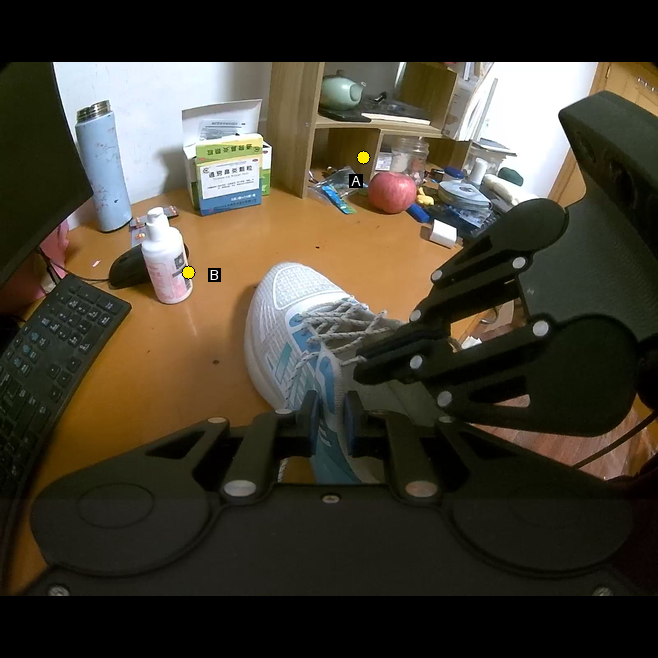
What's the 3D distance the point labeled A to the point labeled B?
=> It's about 41.3 centimeters.
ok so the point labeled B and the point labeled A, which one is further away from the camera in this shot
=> The point labeled A is the more distant one.
